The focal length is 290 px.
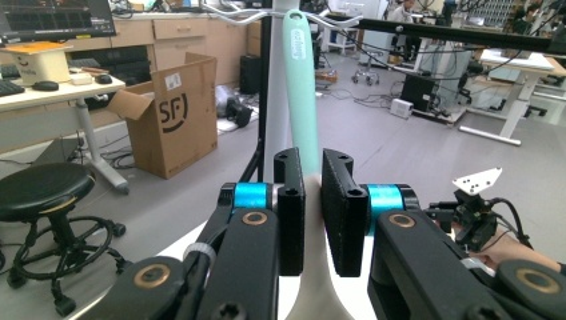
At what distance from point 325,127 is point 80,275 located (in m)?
2.081

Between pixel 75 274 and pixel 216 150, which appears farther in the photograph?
pixel 216 150

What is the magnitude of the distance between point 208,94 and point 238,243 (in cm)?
195.6

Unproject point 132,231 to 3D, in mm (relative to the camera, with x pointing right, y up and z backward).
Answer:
(-728, -345, -1396)

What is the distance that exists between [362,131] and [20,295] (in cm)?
244.2

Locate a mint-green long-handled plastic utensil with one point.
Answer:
(301, 87)

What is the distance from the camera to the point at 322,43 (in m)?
4.959

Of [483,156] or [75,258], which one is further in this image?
[483,156]

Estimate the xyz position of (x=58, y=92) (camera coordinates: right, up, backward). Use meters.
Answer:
(-0.957, 0.288, -1.221)

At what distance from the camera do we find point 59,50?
50.19 inches

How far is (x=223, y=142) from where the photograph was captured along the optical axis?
2.267 metres

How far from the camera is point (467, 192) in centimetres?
47.6

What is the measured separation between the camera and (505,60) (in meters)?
2.451

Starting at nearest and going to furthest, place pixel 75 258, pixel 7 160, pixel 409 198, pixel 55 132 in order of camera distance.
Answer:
pixel 409 198
pixel 75 258
pixel 55 132
pixel 7 160

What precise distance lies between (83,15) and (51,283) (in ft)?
4.008

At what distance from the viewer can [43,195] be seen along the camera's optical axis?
3.065 feet

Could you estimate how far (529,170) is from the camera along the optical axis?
7.319 ft

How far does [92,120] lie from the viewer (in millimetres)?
2275
